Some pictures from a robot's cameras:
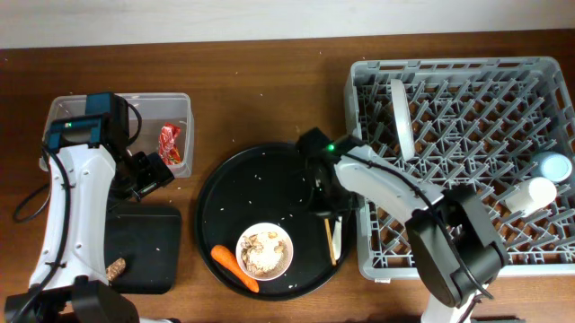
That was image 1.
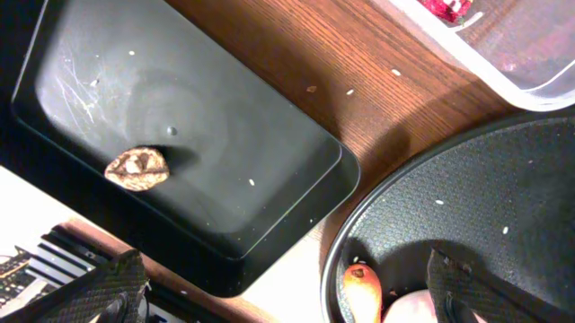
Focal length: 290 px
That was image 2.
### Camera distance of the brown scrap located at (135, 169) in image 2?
23.2 centimeters

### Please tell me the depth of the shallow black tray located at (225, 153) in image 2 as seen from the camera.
24.9 centimeters

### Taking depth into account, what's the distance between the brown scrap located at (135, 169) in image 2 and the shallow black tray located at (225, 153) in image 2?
7.1 centimeters

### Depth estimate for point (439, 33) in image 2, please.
11.3 centimeters

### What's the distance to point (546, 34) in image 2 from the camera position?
19.4 centimeters

